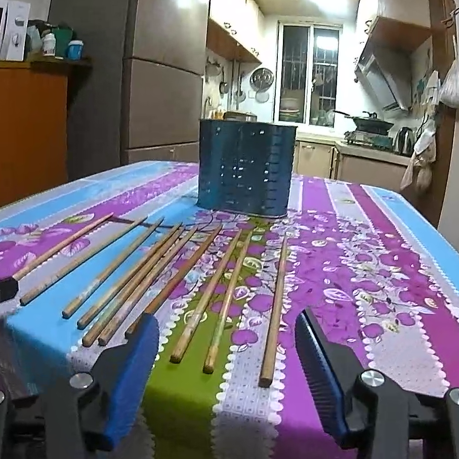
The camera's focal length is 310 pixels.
Q1. From the camera, how far is the tall fridge? Answer in a sentence.
A1. The camera is 845 mm from the tall fridge.

Q2. Judging by the image, how wide do you think the dark blue utensil holder is? Tell me briefly.
A2. Probably around 141 mm.

Q3. What depth would a depth sensor at the camera report for the wooden chopstick at x=92, y=251? Tell me briefly.
A3. About 316 mm from the camera.

